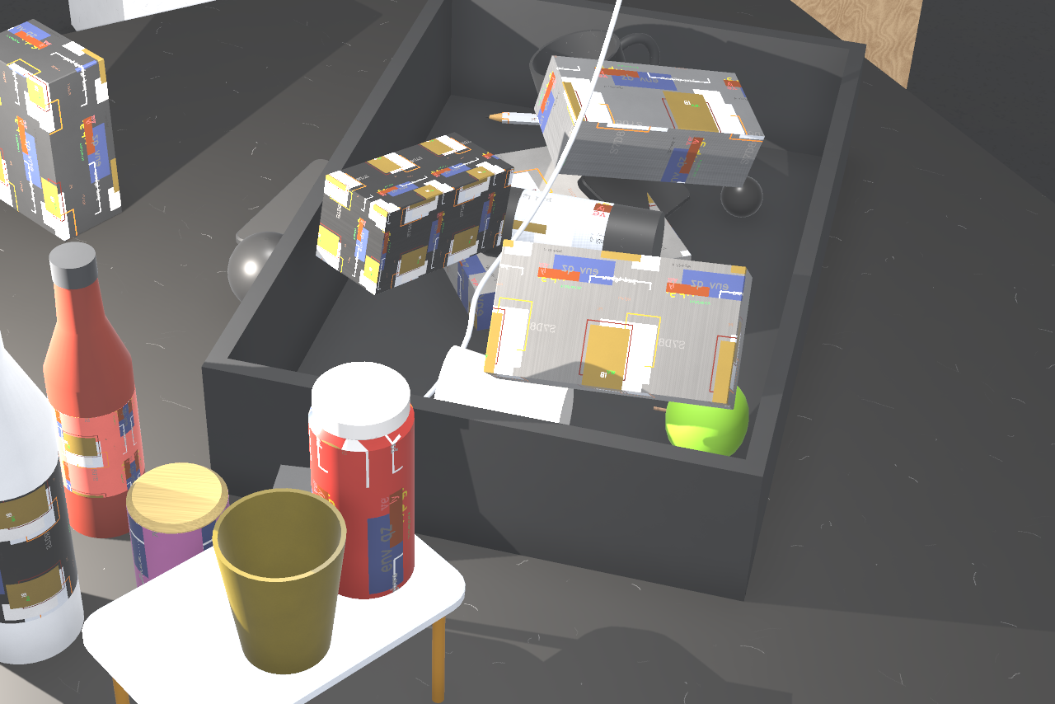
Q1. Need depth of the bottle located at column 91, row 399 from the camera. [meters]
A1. 1.31 m

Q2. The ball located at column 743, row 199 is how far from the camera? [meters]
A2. 1.71 m

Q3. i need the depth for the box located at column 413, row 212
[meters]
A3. 1.44 m

